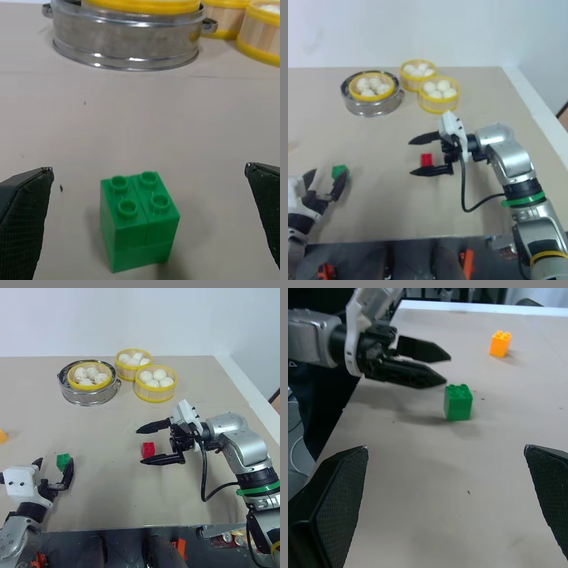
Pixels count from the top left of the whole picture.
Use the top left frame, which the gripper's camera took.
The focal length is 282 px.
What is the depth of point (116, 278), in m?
0.134
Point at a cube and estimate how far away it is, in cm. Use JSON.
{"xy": [139, 219], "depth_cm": 12.0}
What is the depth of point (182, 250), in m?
0.147
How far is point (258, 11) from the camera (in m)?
0.375
